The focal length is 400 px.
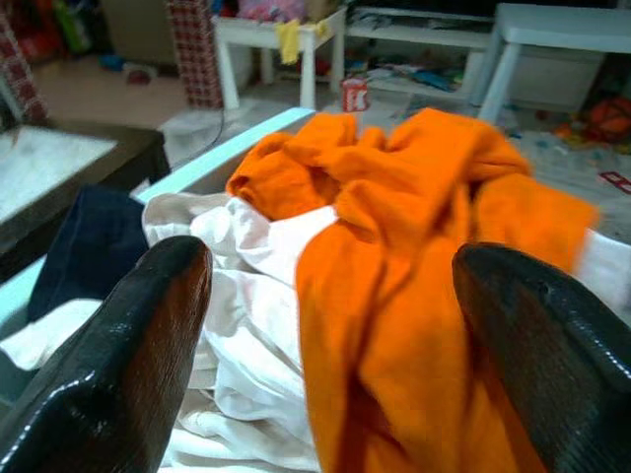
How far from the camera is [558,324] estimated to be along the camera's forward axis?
0.067 meters

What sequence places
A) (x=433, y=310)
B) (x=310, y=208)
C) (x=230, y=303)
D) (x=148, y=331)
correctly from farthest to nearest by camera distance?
(x=310, y=208) > (x=230, y=303) > (x=433, y=310) > (x=148, y=331)

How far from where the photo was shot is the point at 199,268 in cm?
9.2

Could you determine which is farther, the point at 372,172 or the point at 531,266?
the point at 372,172

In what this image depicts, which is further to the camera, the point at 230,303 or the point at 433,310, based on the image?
the point at 230,303

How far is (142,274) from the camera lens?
76 mm

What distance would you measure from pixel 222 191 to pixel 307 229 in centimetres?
21.4

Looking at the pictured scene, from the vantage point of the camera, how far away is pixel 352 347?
113 millimetres

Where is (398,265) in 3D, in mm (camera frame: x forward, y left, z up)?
(131, -26, -9)

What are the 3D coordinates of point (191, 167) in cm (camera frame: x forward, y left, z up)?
(36.6, 11.6, 6.3)

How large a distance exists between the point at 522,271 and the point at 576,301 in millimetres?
12

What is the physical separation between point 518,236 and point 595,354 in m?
0.077

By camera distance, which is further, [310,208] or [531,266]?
[310,208]

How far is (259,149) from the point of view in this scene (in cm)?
26.7

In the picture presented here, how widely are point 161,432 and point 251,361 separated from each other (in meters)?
0.079

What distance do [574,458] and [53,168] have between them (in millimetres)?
954

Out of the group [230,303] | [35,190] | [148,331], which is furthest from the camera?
[35,190]

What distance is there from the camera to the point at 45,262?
26.8 centimetres

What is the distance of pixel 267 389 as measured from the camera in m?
0.150

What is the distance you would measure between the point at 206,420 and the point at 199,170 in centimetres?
23.8

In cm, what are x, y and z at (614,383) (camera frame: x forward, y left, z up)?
(5.9, -4.3, -2.1)

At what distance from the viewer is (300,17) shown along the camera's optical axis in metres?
1.503

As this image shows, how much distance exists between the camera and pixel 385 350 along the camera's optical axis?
11.4 centimetres
